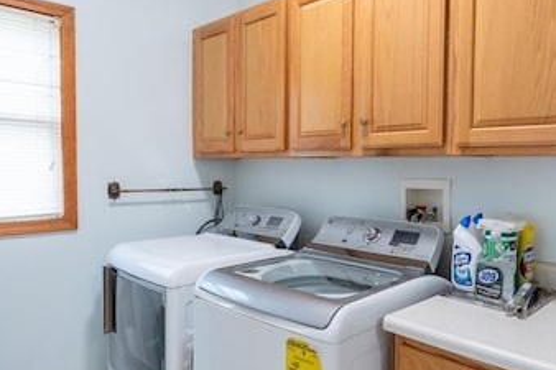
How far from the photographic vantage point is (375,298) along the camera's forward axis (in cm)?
126

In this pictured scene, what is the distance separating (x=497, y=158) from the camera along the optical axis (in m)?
1.53

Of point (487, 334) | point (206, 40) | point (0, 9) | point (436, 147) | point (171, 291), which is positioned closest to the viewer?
point (487, 334)

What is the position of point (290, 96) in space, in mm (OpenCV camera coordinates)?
(70, -389, 1958)

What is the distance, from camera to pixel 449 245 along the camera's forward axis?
1.68 meters

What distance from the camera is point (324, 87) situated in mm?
1771

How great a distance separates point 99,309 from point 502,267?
6.41ft

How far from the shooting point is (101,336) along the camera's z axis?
2.41 meters

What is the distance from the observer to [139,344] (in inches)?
77.2

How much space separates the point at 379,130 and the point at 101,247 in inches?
61.6

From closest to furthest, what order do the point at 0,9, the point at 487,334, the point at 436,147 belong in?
the point at 487,334, the point at 436,147, the point at 0,9

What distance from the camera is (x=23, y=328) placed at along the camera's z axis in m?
2.21

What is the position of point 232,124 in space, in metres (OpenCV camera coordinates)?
(-0.21, -0.31, 2.33)

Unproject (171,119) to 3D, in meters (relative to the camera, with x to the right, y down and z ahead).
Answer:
(-0.55, -0.36, 2.59)

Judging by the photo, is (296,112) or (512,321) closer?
(512,321)

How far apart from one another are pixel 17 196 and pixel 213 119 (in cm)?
94

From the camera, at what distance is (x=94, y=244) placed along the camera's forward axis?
7.80 ft

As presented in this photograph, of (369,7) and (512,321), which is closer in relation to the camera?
(512,321)

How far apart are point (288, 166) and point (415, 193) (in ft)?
2.76

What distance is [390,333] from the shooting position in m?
1.24

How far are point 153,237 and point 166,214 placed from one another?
0.46 ft

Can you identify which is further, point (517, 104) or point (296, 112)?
point (296, 112)

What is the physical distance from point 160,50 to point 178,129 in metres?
0.43
